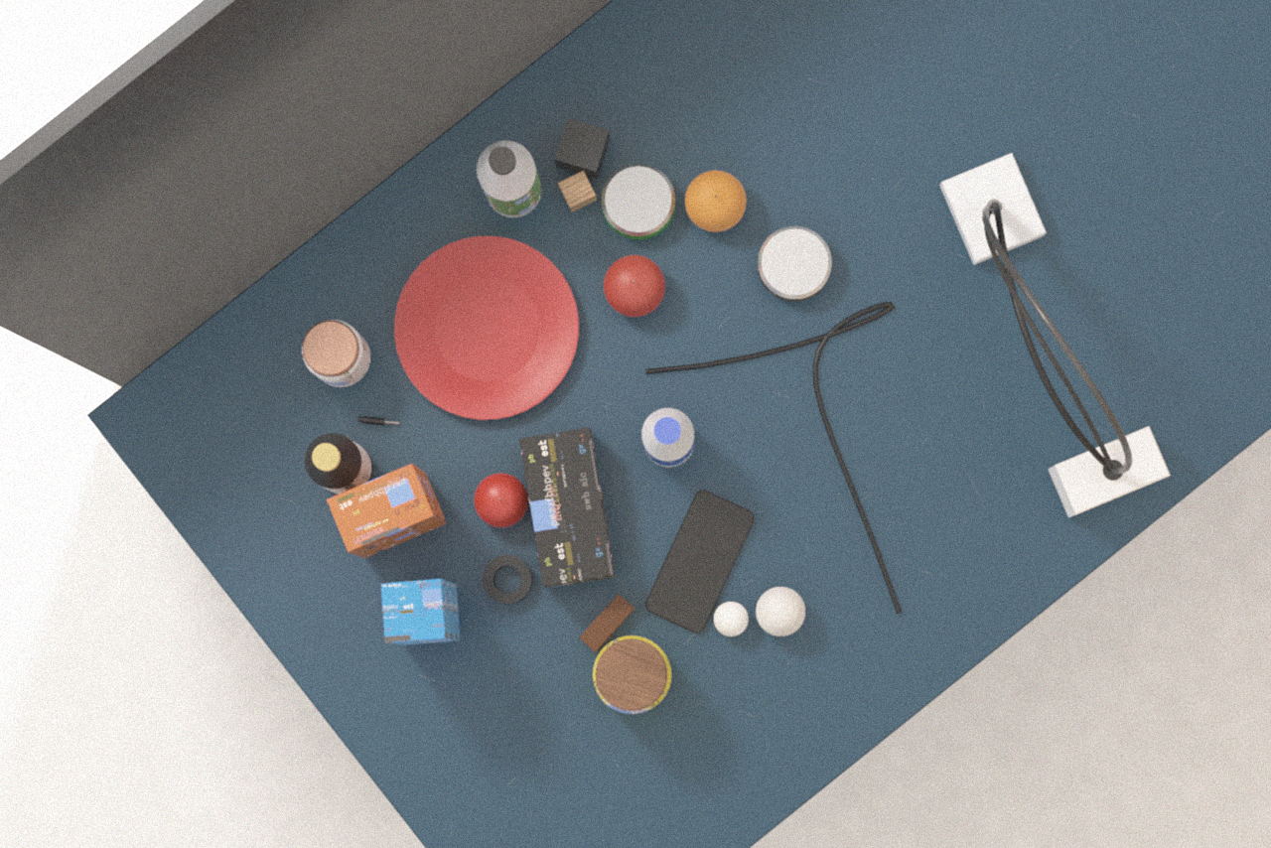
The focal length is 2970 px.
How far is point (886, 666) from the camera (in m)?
3.418
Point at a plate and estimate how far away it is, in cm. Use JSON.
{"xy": [486, 328], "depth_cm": 345.8}
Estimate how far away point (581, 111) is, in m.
3.481
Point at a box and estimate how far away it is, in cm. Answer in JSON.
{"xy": [420, 612], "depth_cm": 323.2}
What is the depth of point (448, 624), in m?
3.282
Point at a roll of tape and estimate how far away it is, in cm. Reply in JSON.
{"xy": [493, 571], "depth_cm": 341.9}
